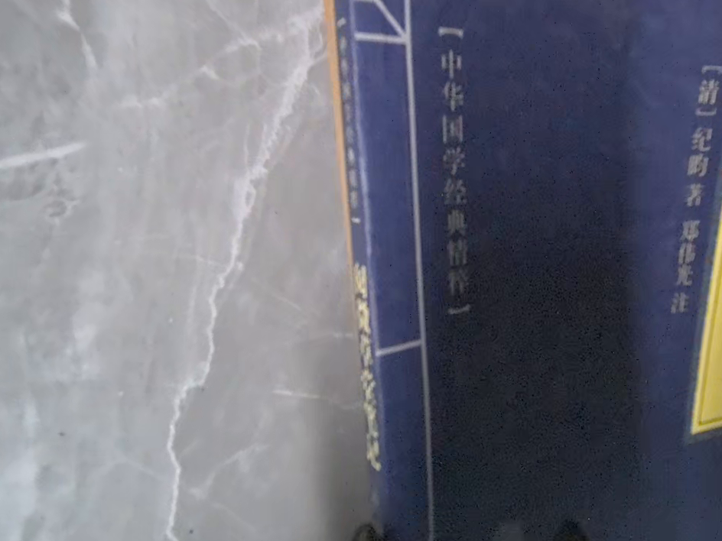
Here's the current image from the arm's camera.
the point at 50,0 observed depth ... 11.8 cm
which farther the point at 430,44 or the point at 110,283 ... the point at 110,283
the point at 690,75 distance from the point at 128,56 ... 12.2 cm
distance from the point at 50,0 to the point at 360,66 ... 7.5 cm
